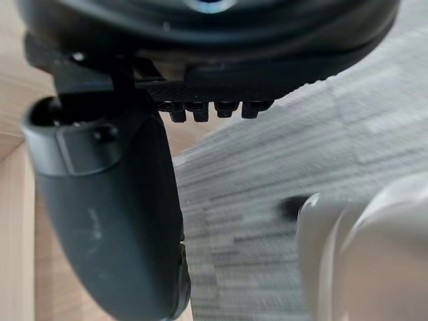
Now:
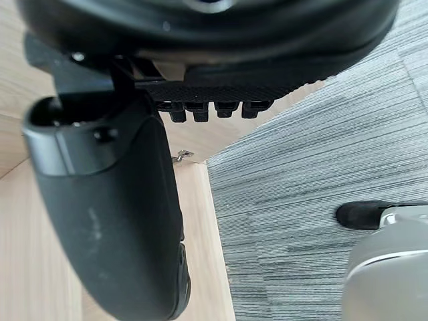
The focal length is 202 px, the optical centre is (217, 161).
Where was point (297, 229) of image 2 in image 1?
[242, 222]
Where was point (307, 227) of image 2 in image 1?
[249, 220]
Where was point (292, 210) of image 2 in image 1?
[238, 206]
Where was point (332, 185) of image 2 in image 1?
[269, 183]
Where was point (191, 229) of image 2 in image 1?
hidden
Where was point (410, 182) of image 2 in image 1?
[327, 180]
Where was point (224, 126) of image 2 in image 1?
[176, 131]
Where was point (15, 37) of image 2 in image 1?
out of view
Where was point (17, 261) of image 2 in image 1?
out of view
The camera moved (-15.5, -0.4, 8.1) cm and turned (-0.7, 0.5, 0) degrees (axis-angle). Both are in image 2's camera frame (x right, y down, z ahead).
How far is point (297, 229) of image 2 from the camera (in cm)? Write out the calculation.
Match in image 1: (242, 222)
Lens distortion: small
With the camera's turn undone = (242, 222) rotated by (0.7, -0.5, 0) degrees = (240, 219)
Parallax in x = 240 − 297 = -57 px
Pixels from centre = 240 − 217 = 23 px
Depth = (focal length × move right − pixels from centre × move ahead) / parallax = (202 × (-15.5) − 23 × 8.1) / (-57) = (-3131 − 186.3) / (-57) = -3317.3 / (-57) = 58.2 cm
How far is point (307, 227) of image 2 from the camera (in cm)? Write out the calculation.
Match in image 1: (249, 220)
Lens distortion: small
With the camera's turn undone = (249, 220) rotated by (0.7, -0.5, 0) degrees = (247, 217)
Parallax in x = 247 − 307 = -60 px
Pixels from centre = 247 − 217 = 30 px
Depth = (focal length × move right − pixels from centre × move ahead) / parallax = (202 × (-15.5) − 30 × 8.1) / (-60) = (-3131 − 243) / (-60) = -3374 / (-60) = 56.2 cm
